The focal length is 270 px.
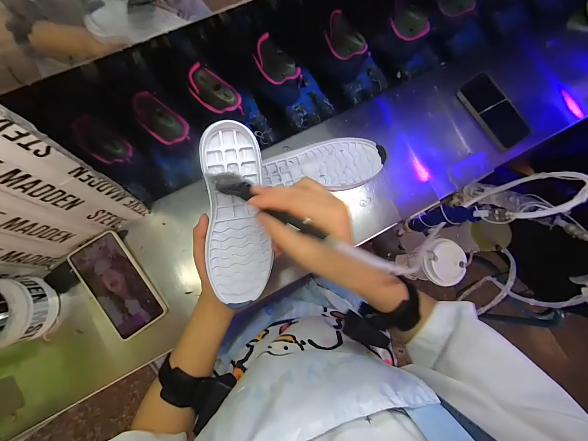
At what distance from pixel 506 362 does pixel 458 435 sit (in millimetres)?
91

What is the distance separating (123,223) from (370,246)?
1.822 feet

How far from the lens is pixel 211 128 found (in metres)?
0.311

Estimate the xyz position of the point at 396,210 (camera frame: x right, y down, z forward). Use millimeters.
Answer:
(196, -19, 510)

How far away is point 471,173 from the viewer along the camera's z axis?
0.528m

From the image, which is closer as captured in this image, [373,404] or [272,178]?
[373,404]

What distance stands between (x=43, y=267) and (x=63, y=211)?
0.163 metres

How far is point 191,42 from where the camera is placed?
22.47 inches

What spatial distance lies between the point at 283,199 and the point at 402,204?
0.332 m

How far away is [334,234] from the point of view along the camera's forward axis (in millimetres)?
253

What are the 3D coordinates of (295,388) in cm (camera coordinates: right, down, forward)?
(0.1, 16.9, 26.9)

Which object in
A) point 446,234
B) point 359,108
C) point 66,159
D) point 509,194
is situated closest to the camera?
point 66,159

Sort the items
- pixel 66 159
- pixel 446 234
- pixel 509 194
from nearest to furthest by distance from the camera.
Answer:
1. pixel 66 159
2. pixel 509 194
3. pixel 446 234

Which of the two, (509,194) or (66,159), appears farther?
(509,194)

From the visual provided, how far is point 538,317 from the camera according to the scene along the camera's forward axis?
0.835 meters

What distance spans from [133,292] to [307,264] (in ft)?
1.090

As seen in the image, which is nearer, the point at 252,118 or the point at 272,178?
the point at 272,178

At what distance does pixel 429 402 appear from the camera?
0.230m

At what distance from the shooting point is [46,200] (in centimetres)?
32.5

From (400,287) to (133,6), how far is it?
0.464 meters

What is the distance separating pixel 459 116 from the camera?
21.85 inches

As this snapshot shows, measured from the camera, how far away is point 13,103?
1.701 feet

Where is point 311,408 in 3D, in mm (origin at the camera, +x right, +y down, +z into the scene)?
(15, 168, 240)
